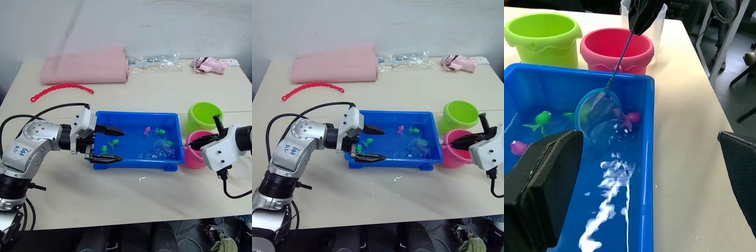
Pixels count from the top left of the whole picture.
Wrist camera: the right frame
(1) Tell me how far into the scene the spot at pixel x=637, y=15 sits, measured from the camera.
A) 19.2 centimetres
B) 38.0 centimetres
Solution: A
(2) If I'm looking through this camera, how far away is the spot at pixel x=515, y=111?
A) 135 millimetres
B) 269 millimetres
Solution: B
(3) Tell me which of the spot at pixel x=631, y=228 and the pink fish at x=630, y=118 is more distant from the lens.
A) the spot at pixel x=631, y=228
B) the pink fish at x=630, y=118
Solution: B
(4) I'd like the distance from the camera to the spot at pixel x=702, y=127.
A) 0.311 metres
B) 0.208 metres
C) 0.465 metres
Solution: A
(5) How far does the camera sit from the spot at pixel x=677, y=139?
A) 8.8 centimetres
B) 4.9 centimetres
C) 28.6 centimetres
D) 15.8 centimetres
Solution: C
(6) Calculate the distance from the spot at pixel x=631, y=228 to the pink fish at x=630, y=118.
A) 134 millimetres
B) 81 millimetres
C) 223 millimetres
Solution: A
